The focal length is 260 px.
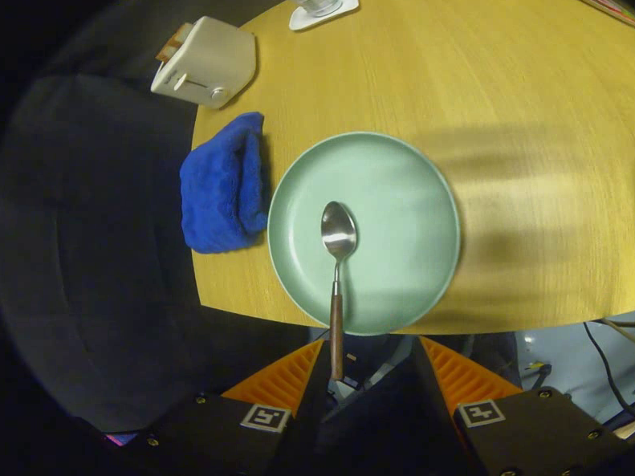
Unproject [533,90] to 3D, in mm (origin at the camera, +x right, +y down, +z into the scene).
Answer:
(189, -165, 143)

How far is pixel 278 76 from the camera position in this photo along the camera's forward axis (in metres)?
0.348

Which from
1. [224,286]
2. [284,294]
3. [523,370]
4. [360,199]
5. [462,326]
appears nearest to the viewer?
[462,326]

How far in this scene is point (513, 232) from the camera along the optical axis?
16.9 cm

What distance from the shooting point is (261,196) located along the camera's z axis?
31.0cm

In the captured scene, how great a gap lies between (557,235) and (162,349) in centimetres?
90.5

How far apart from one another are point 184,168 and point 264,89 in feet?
0.627

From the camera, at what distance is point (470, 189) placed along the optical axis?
0.190 m

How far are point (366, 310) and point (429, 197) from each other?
137mm

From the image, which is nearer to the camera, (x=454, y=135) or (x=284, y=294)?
(x=454, y=135)

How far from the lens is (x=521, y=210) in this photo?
164mm

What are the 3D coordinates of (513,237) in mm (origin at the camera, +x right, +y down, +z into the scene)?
(155, -1, 169)

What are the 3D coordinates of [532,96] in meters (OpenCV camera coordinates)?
(0.186, -0.155, 0.145)

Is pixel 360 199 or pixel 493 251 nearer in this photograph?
pixel 493 251

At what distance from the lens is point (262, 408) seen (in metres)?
0.071

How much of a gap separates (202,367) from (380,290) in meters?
0.757

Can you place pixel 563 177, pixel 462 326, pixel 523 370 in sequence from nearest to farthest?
1. pixel 563 177
2. pixel 462 326
3. pixel 523 370

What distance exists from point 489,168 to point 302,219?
198mm

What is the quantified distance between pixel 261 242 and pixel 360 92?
0.806 ft

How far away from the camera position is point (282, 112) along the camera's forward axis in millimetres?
331

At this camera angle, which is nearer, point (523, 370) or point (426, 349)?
point (426, 349)

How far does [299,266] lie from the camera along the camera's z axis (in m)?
0.291

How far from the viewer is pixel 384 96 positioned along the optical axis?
9.40 inches
